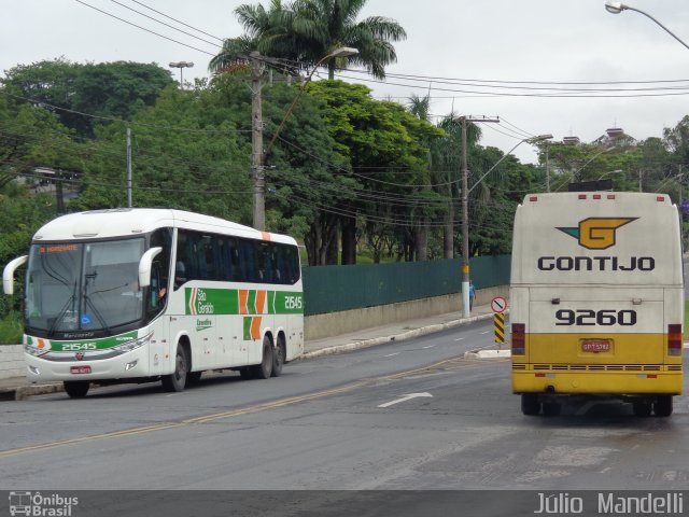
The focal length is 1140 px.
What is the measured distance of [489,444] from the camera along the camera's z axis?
1392 cm

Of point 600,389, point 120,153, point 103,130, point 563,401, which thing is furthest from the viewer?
point 103,130

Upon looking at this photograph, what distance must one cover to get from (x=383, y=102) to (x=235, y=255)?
111 ft

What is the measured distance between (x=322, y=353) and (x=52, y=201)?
23.6m

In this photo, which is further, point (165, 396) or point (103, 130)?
point (103, 130)

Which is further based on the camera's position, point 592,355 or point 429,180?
point 429,180

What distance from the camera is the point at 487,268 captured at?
76.9m

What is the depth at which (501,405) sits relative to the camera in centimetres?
1927

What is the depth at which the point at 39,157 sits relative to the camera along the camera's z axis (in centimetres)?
5194

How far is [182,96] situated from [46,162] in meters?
7.69

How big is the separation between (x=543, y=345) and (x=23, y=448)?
23.4 feet

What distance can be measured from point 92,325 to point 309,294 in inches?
1052

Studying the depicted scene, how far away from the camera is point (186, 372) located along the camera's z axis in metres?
24.2

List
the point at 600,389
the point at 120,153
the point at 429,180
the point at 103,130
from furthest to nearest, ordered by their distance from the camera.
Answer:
1. the point at 429,180
2. the point at 103,130
3. the point at 120,153
4. the point at 600,389

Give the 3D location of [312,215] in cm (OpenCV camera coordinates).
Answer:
(-148, -198, 5325)

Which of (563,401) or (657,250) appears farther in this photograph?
(563,401)

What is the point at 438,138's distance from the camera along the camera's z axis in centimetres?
6838

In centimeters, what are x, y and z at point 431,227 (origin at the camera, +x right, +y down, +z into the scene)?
(554, -196, 7300)

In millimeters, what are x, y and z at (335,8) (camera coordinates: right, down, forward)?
(-507, -13873, 63250)

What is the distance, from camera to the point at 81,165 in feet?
163

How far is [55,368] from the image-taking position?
844 inches

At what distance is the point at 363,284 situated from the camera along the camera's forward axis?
54.8m

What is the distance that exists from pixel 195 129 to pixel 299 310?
1744 cm
